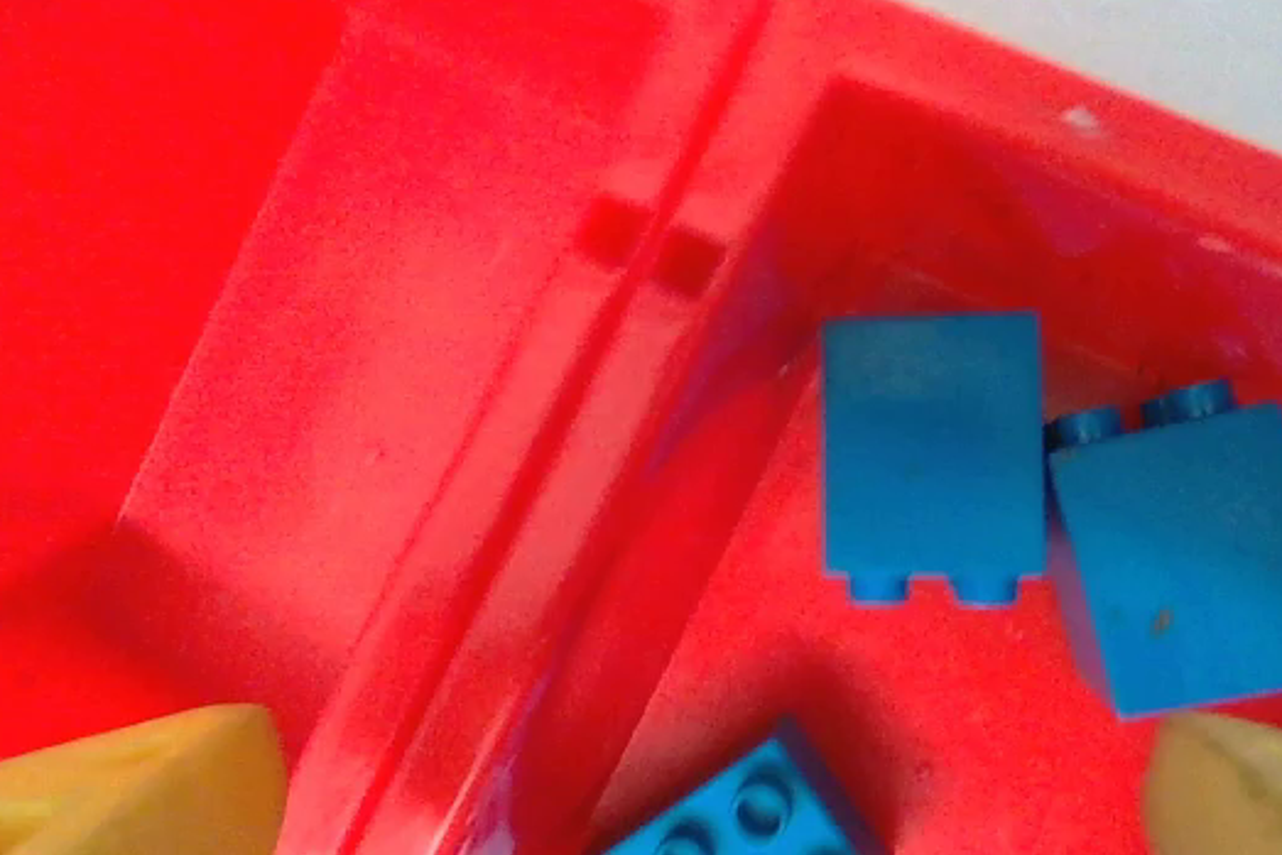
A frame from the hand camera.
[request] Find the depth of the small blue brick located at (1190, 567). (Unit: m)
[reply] Maybe 0.132m.
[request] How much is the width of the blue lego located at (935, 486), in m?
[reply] About 0.030m.
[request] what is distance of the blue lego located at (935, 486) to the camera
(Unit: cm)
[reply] Its depth is about 13.8cm.
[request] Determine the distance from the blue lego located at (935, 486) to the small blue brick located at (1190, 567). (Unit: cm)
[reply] Around 3.6cm, point to point.
